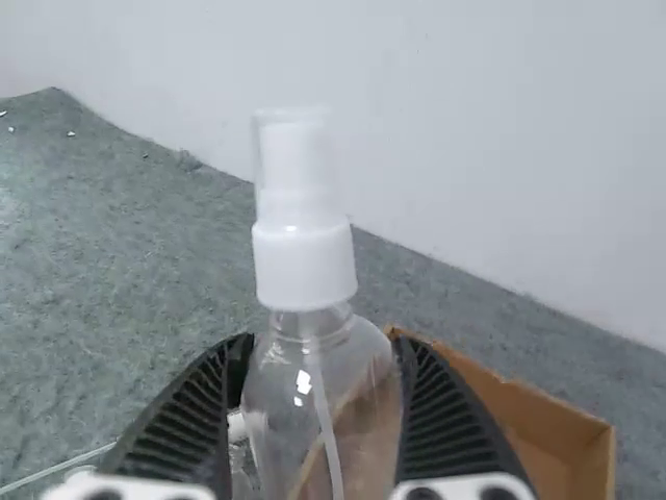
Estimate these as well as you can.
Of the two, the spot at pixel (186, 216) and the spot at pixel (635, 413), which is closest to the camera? spot at pixel (635, 413)
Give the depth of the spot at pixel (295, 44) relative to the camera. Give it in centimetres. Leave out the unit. 44.7
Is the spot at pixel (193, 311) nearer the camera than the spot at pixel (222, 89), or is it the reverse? spot at pixel (193, 311)
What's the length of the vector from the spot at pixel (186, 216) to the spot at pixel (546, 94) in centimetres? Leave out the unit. 36.0
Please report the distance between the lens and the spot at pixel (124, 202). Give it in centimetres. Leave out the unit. 50.0
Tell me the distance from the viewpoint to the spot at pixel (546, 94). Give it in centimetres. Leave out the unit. 37.5
